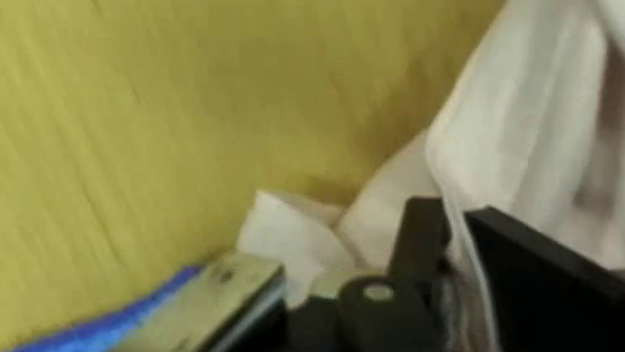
(1) How distant is the surface at (57, 199) from the surface at (95, 29), in centimetres? Round it.
Solution: 5
(2) Work out how far the surface at (12, 154) is from the surface at (544, 51). Measure in centimetres. Round it.
Solution: 14
(3) How long would a straight line from the surface at (137, 58) to the surface at (75, 226) be, in centimetres? Round it.
Solution: 6
(4) Find the depth of the surface at (95, 29). Measure in centimetres. Round it.
Solution: 22
(5) between the surface at (57, 199) and the surface at (544, 51) which is further from camera
Solution: surface at (57, 199)
